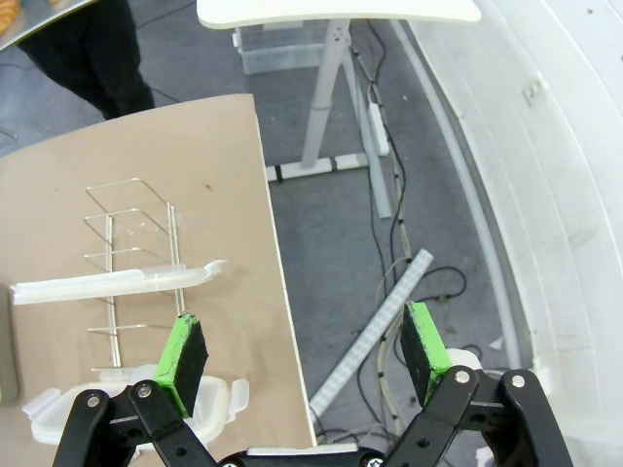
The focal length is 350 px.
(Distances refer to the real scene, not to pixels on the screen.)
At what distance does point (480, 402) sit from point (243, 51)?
5.587ft

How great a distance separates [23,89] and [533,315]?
9.336 feet

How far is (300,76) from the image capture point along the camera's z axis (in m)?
1.573

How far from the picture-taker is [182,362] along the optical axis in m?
0.108

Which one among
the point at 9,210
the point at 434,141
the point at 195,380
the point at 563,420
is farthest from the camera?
the point at 434,141

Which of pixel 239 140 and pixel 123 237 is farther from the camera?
pixel 239 140

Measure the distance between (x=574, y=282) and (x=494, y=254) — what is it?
442 millimetres

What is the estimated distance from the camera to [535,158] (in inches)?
42.66

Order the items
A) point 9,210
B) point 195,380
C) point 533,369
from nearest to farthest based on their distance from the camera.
1. point 195,380
2. point 9,210
3. point 533,369

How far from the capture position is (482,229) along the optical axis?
4.693ft

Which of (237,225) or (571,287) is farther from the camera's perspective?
(571,287)

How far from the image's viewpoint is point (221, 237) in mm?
415

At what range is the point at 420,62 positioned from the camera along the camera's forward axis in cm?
165.4

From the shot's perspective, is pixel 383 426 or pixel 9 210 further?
pixel 383 426

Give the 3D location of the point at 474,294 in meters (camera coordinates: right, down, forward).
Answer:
(0.677, 0.219, 1.359)

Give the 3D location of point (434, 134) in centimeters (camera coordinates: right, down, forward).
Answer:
(58.1, -50.3, 155.6)

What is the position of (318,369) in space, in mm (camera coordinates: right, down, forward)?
(27, 464, 1237)

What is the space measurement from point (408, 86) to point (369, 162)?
21.13 inches

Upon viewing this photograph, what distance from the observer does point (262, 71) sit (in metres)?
1.565

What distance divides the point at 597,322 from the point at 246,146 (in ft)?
3.885

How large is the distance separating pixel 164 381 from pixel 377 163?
4.767ft

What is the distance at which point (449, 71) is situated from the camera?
4.885 ft

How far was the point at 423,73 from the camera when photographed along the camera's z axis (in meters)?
1.634
